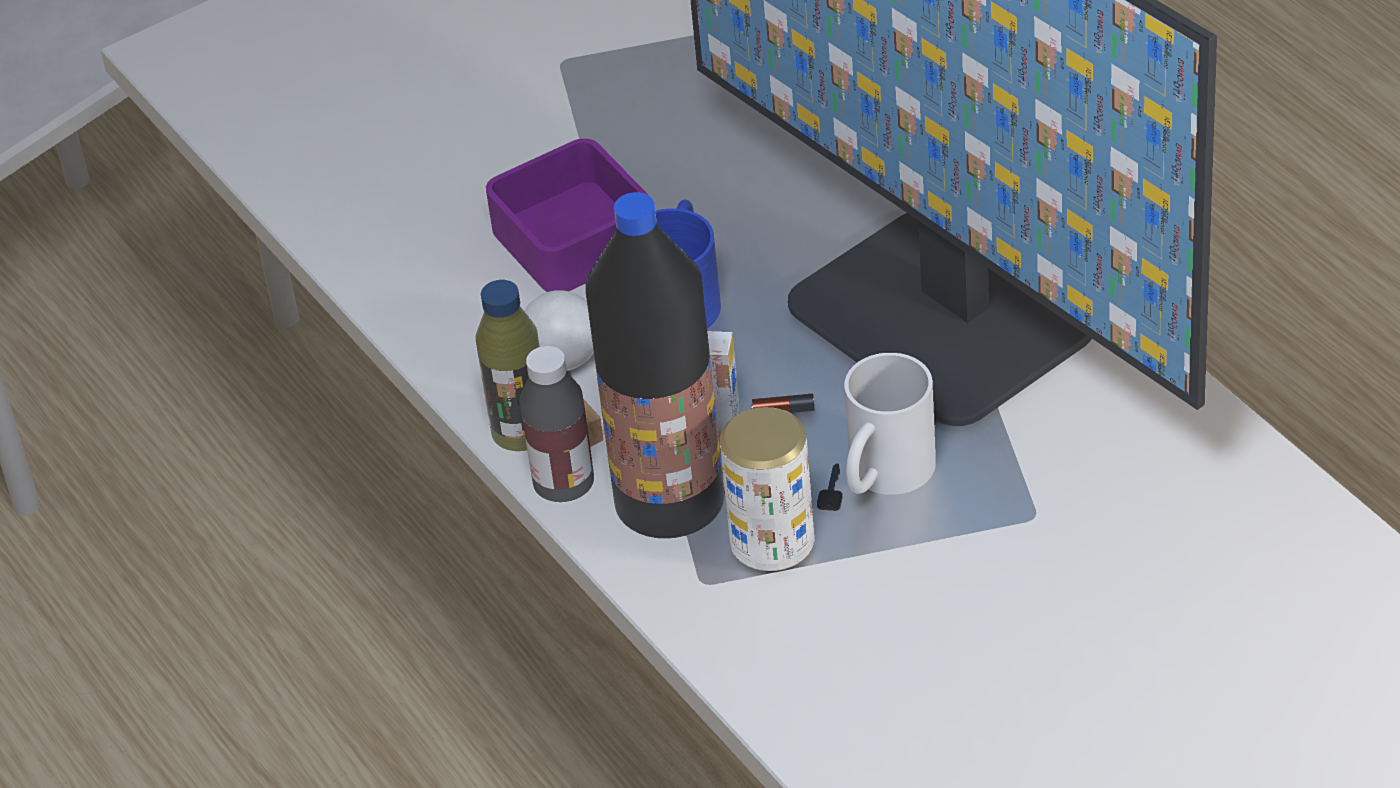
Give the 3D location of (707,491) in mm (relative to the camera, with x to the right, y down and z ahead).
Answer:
(6, 76, 2752)

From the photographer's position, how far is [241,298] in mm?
4043

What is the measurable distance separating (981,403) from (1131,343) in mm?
173

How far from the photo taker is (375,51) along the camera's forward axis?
10.603 ft

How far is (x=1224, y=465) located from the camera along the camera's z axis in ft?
9.114

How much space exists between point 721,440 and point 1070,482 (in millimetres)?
298

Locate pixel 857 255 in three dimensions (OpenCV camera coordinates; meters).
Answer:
(0.133, -0.117, 2.970)

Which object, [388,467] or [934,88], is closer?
[934,88]

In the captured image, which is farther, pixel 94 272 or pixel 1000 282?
pixel 94 272

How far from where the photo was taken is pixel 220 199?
417.0 cm

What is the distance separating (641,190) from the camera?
2.991m

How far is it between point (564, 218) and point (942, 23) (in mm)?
491

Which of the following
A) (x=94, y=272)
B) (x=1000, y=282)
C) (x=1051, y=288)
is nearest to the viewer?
(x=1051, y=288)

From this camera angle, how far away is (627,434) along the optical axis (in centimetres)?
269.5

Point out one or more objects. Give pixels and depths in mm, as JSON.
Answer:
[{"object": "key", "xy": [831, 494], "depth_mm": 2783}, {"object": "monitor", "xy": [997, 178], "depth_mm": 2731}]

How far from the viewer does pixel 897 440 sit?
2.740m

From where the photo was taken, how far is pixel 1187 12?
14.041 feet

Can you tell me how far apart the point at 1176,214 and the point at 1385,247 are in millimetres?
1454
